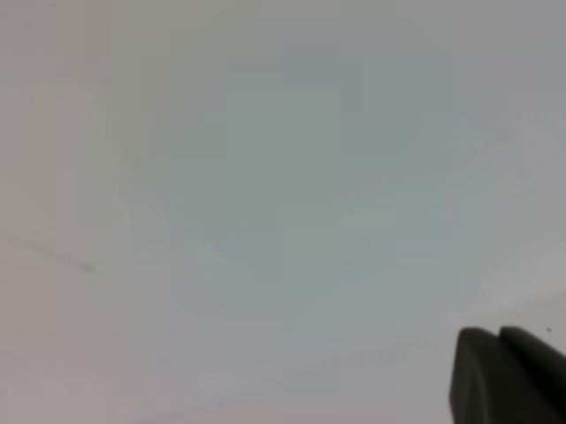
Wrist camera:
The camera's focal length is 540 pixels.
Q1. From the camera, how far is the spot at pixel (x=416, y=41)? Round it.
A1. about 18 inches

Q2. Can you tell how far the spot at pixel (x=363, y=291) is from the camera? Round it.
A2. about 23 inches

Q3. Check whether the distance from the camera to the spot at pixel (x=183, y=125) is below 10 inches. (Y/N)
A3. N

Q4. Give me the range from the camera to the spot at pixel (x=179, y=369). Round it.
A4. about 24 inches

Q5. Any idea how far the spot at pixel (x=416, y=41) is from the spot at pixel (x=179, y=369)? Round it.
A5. about 17 inches

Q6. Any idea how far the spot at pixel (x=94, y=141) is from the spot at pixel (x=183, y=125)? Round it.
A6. about 3 inches

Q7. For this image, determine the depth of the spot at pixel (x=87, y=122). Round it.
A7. about 20 inches

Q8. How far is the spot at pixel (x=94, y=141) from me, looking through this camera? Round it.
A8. about 20 inches

